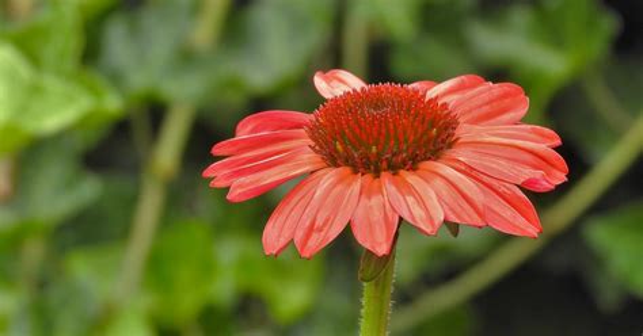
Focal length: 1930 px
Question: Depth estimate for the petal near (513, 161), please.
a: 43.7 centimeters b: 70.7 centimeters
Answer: a: 43.7 centimeters

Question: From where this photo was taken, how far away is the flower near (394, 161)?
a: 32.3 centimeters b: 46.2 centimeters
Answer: b: 46.2 centimeters

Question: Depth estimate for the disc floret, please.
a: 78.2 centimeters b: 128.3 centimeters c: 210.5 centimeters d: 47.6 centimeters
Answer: d: 47.6 centimeters

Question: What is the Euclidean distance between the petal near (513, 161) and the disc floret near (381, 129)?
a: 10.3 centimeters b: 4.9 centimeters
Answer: b: 4.9 centimeters

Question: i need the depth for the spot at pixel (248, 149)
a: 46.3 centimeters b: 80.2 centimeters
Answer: a: 46.3 centimeters

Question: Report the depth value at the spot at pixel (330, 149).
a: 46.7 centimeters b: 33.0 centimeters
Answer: a: 46.7 centimeters

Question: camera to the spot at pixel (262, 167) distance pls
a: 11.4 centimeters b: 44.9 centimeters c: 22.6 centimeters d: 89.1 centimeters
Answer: b: 44.9 centimeters

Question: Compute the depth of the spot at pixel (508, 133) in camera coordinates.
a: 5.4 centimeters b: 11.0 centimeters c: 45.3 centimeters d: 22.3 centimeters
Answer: c: 45.3 centimeters

